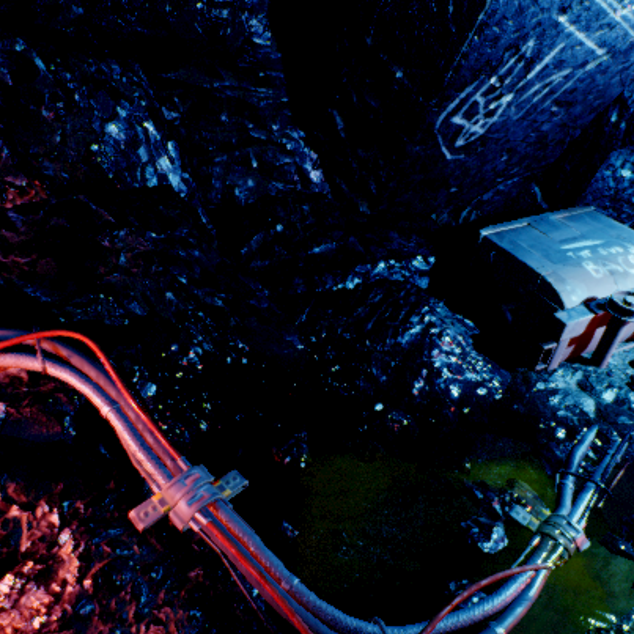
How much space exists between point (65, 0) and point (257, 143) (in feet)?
5.00

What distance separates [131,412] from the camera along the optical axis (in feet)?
8.13

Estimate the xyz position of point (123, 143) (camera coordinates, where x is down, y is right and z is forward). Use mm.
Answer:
(-1138, -1286, 3458)

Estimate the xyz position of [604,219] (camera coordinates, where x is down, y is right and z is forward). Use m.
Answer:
(-0.87, 2.62, 4.63)

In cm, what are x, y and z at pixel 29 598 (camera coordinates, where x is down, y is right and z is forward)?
(111, -113, 191)

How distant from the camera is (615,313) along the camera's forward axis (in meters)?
3.58

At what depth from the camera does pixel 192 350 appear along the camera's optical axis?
3.23 metres

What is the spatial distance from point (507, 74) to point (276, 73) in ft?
5.44

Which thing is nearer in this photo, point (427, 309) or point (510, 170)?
point (427, 309)

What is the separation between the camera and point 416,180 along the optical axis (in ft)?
14.5

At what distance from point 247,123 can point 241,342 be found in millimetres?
1786

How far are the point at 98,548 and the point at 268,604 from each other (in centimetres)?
77

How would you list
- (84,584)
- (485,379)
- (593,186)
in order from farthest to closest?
(593,186), (485,379), (84,584)

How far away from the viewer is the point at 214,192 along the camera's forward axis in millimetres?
4147

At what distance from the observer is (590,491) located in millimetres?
2864

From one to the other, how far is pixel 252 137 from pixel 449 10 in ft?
5.37

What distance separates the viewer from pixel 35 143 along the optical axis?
3.15m

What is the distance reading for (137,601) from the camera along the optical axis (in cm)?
195

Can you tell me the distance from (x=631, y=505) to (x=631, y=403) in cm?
96

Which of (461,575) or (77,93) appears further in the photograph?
(77,93)

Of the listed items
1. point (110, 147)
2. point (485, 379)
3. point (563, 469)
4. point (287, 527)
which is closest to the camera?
point (287, 527)

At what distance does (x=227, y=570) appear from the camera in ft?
7.16

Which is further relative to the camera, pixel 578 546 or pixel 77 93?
pixel 77 93
